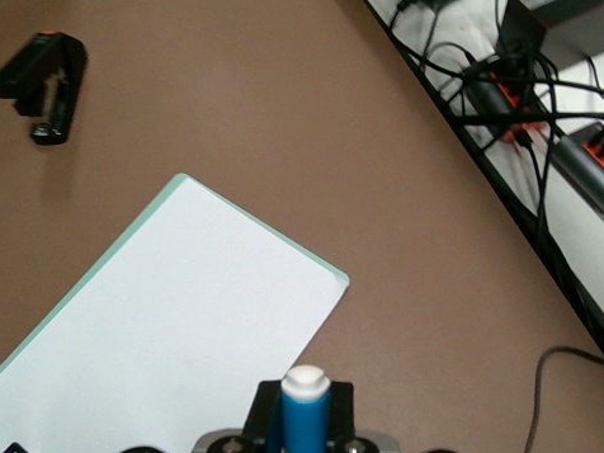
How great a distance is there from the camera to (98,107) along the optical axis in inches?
23.27

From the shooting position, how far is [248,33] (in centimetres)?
62.1

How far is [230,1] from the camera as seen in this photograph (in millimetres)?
648

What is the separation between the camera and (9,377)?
0.458m

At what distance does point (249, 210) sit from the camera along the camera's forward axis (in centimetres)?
51.2

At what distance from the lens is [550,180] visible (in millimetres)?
503

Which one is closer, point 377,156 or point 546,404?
point 546,404

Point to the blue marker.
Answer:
[306,437]

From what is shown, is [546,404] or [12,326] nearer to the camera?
[546,404]

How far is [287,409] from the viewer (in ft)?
0.483

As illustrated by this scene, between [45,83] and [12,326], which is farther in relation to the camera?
[45,83]

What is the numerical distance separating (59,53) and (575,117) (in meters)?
0.566

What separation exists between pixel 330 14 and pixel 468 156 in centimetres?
26.4

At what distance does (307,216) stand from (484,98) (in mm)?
236

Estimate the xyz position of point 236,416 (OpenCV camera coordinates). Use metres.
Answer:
(-0.056, 0.163, 0.423)

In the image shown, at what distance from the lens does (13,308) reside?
0.490 m

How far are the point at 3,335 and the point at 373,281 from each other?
352mm

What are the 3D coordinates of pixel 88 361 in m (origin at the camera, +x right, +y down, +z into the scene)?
(-0.193, 0.122, 0.458)
